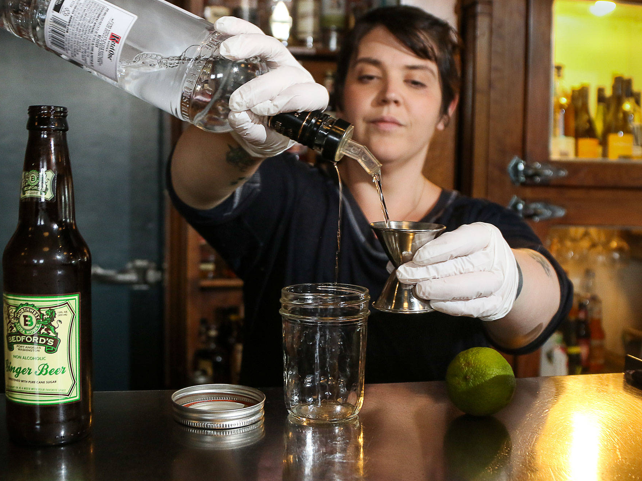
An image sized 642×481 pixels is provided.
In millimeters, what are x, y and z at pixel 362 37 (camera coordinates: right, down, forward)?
(107, -522, 1566)

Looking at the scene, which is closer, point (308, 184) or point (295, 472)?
point (295, 472)

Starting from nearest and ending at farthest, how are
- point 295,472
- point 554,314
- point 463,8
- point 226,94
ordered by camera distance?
point 295,472, point 226,94, point 554,314, point 463,8

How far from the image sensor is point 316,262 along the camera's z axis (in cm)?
142

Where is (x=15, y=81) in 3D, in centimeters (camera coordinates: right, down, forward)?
(-134, -70, 266)

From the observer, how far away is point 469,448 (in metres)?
0.74

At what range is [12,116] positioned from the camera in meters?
2.68

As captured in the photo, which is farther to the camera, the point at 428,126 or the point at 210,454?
the point at 428,126

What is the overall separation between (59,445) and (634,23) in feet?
7.83

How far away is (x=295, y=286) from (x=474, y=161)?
4.82 feet

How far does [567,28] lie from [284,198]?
4.65 feet

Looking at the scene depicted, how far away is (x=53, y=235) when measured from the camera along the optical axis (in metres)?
0.70

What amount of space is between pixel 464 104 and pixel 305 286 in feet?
5.07

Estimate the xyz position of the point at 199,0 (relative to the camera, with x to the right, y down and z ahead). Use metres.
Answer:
(-0.42, -0.83, 2.09)

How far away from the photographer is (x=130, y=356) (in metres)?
2.87

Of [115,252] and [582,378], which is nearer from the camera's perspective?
[582,378]

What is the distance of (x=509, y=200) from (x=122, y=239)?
5.68 ft

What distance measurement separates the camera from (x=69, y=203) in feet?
2.39

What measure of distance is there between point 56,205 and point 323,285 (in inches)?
14.1

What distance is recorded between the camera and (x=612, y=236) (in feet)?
7.54

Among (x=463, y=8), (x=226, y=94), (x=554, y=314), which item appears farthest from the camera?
(x=463, y=8)

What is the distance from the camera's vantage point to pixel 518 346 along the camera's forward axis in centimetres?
123

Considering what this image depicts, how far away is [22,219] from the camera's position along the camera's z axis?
707 mm
